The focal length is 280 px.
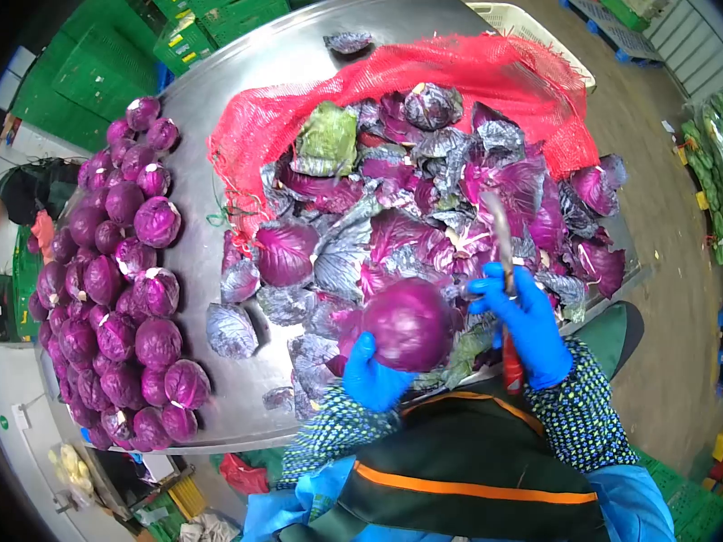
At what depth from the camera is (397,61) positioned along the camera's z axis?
44.3 centimetres

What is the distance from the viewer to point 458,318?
40.0 centimetres

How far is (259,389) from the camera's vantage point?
0.513 meters

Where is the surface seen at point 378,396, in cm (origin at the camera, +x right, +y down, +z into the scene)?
(1.7, 14.1, 28.9)

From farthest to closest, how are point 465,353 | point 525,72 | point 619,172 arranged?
point 525,72 → point 619,172 → point 465,353

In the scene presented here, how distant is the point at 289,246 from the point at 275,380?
10.43 inches

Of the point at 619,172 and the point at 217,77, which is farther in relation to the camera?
the point at 217,77

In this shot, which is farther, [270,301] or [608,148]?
[608,148]

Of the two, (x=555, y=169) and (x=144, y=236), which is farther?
(x=144, y=236)

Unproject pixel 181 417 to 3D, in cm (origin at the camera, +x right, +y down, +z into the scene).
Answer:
(-41.8, 33.2, 46.9)

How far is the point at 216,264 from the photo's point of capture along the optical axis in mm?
553

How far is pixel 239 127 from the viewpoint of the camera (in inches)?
16.68

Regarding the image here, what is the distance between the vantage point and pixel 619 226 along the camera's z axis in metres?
0.418

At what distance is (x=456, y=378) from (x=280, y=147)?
48.3 cm

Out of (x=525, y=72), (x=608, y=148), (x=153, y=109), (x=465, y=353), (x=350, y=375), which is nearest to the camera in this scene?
(x=350, y=375)

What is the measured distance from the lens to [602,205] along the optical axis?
39.3cm

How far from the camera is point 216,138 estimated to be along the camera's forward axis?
47.9cm

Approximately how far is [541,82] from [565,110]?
0.095 metres

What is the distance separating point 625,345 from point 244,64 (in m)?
1.252

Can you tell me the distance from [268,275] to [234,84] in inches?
25.06

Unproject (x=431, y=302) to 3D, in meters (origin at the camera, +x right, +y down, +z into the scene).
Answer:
(0.063, 0.029, 0.244)

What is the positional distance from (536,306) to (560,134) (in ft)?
1.078

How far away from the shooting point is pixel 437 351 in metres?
0.244
